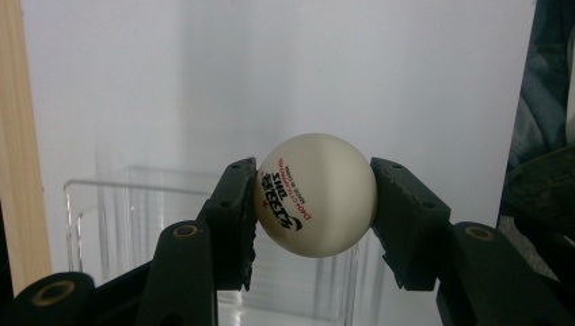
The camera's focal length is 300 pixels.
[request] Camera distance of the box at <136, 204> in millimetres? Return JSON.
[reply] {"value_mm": 346}
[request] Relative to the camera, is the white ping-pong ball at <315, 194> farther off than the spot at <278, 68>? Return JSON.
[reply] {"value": false}
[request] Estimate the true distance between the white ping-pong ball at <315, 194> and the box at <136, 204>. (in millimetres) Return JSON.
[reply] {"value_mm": 330}
